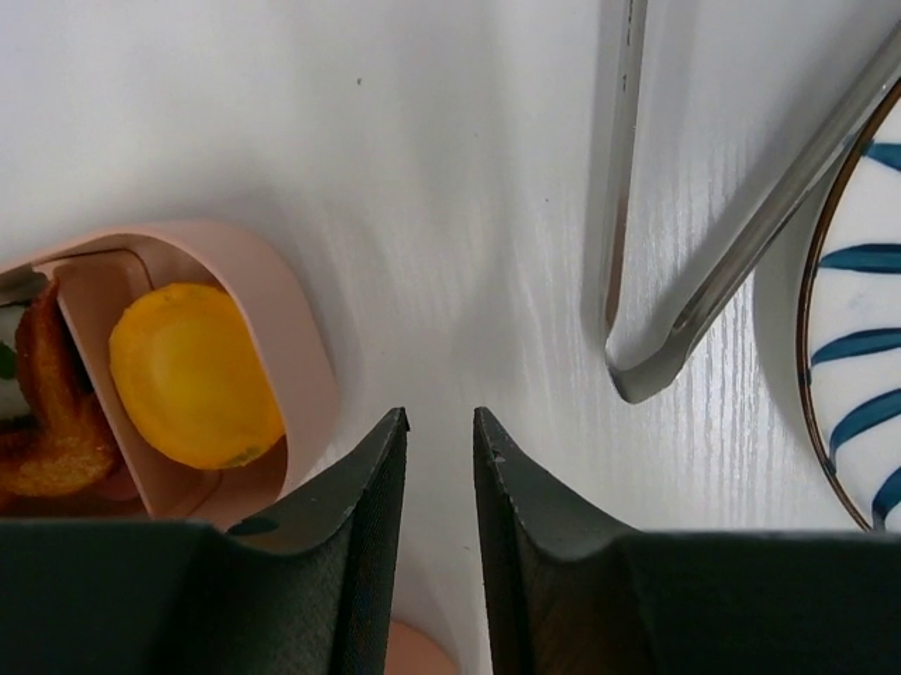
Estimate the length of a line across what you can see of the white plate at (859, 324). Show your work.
Actual size ≈ 9.7 cm
Edge pixels: (849, 158), (849, 512)
Size in the image = 512 − 158 = 354 px
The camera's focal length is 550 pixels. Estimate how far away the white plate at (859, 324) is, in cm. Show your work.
Depth = focal length × actual size ÷ size in the image = 550 × 9.7 ÷ 354 = 15.1 cm
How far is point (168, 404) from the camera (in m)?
0.181
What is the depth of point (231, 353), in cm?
17.5
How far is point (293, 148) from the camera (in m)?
0.180
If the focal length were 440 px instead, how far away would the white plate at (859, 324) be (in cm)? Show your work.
Depth = focal length × actual size ÷ size in the image = 440 × 9.7 ÷ 354 = 12.1 cm
